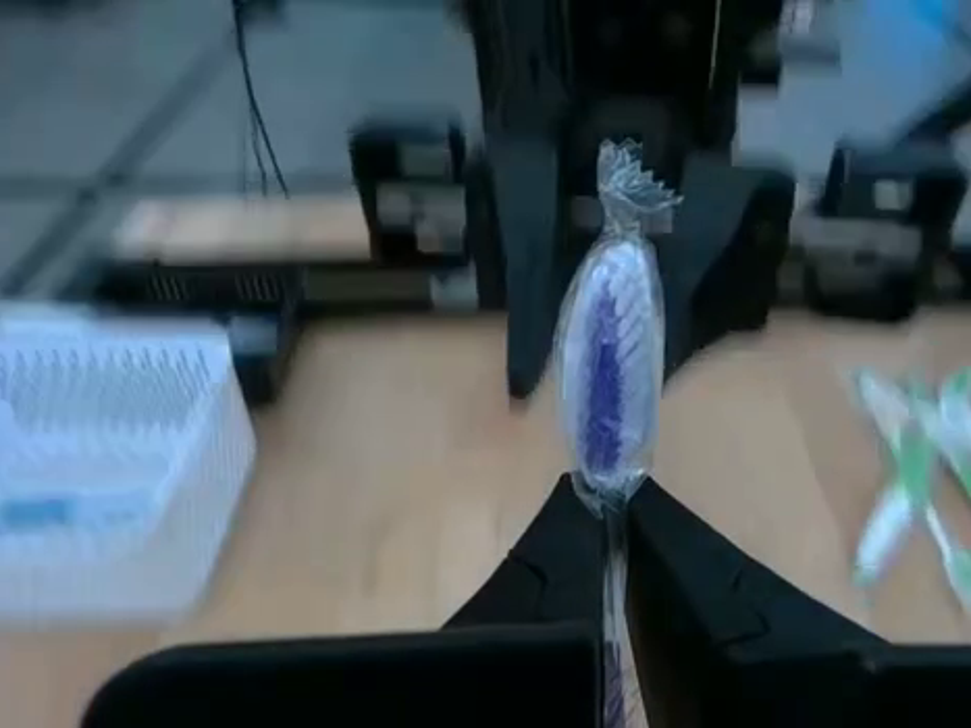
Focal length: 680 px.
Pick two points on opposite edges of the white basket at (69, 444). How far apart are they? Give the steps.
Real span ≈ 16.4 cm
Edges: (66, 329), (66, 618)
Apparent span = 618 - 329 = 289 px
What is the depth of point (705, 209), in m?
0.180
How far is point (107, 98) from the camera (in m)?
2.722
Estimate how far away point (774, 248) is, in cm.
19.0
